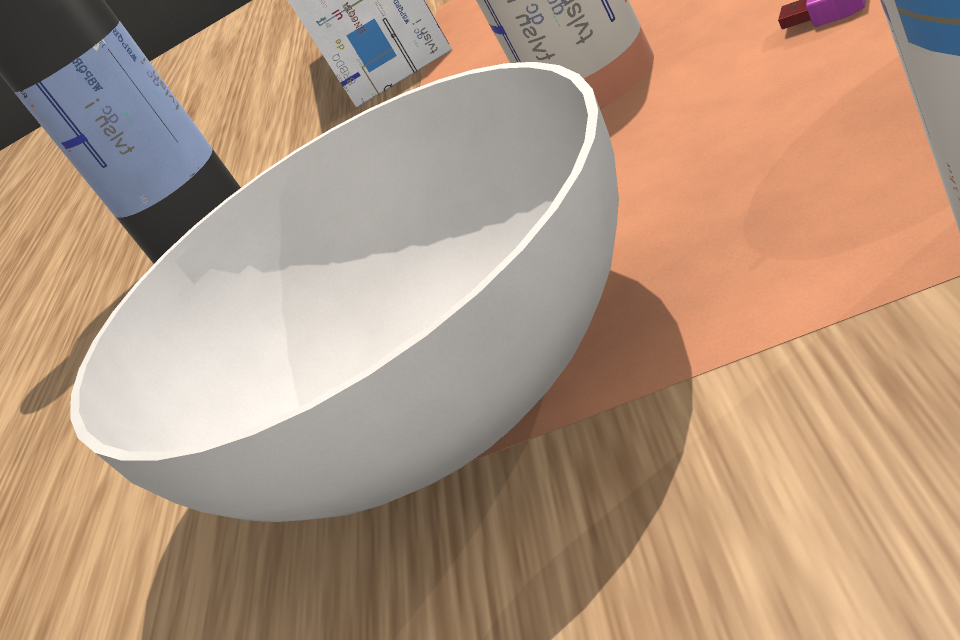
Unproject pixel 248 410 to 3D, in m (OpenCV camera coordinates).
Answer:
(-0.078, 0.030, 0.369)

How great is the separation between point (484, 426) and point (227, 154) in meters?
0.467

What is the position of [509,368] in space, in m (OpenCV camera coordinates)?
(0.007, 0.012, 0.264)

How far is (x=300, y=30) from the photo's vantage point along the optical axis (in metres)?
0.861

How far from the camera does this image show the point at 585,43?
0.449m

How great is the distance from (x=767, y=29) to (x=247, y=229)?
0.220 m

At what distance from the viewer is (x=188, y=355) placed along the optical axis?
374 millimetres

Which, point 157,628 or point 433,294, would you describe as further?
point 433,294

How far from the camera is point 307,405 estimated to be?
9.77 inches

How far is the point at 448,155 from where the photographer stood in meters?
0.390

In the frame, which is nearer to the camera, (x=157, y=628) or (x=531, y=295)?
(x=531, y=295)

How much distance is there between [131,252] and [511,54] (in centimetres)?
28.3

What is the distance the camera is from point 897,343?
26.9cm

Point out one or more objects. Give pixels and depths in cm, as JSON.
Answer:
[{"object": "bowl", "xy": [358, 293], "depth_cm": 40.0}]

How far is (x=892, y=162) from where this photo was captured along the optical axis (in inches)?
12.90

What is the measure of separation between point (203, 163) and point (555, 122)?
10.07 inches

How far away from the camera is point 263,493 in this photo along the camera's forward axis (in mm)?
267

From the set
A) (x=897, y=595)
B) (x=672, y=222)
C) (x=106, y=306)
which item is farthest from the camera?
(x=106, y=306)
